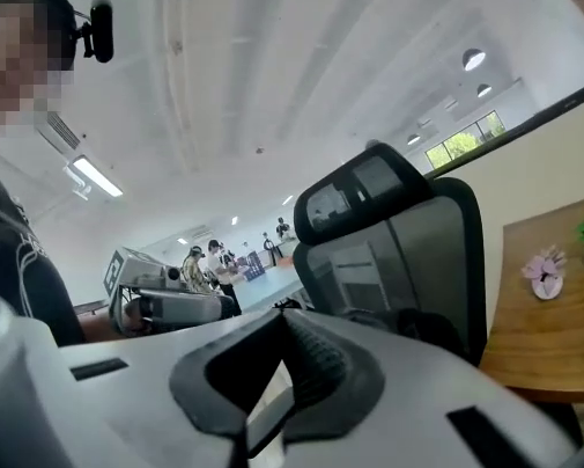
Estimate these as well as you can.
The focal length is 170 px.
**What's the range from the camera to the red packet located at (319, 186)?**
I can't find the red packet in this picture.

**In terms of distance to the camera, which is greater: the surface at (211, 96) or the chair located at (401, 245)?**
Of the surface at (211, 96) and the chair located at (401, 245), the more remote from the camera is the surface at (211, 96).

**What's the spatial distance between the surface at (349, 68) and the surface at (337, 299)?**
Measured point to point, the surface at (349, 68) and the surface at (337, 299) are 3.98 metres apart.

